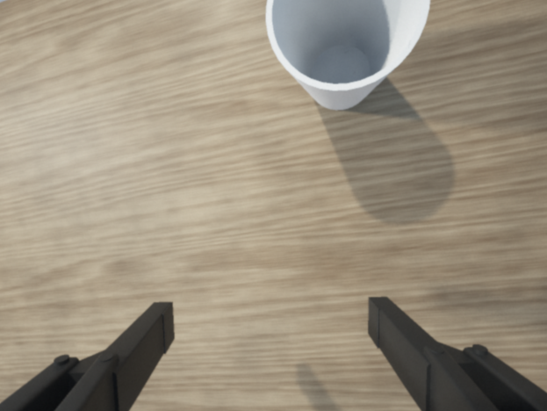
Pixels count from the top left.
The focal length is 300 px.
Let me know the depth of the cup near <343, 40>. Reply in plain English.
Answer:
Looks like 24.4cm.
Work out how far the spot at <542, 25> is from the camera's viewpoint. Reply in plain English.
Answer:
Depth: 22.5cm.
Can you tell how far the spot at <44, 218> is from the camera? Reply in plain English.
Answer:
Maybe 33.6cm.
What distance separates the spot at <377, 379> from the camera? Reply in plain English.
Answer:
About 28.0cm from the camera.
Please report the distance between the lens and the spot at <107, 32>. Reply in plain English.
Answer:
Roughly 29.5cm from the viewpoint.
